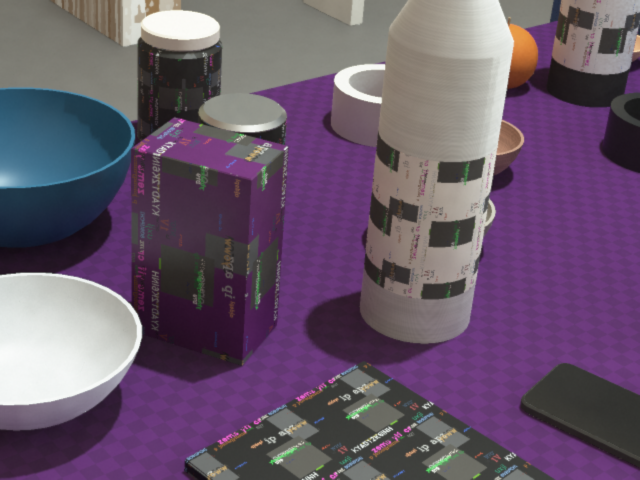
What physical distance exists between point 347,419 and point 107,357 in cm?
17.5

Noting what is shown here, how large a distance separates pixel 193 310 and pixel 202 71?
331 millimetres

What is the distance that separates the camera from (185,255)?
0.873 metres

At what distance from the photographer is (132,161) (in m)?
0.855

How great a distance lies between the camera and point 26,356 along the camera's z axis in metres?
0.881

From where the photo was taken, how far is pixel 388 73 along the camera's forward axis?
865mm

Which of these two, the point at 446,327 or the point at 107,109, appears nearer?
the point at 446,327

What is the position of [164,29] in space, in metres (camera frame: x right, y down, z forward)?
(-0.145, -0.196, 1.141)

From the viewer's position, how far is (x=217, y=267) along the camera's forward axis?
86.6 centimetres

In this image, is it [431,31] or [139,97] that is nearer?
[431,31]

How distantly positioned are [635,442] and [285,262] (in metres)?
0.332

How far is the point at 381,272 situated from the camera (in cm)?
92.7

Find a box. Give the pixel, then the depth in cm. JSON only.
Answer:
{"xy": [207, 237], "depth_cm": 85.8}

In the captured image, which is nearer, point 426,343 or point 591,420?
point 591,420

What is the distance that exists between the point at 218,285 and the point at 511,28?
0.631 m

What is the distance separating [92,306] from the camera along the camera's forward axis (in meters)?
0.885

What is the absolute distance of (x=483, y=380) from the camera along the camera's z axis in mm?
905

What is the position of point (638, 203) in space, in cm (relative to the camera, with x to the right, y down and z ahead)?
(30.4, -3.5, 117.3)
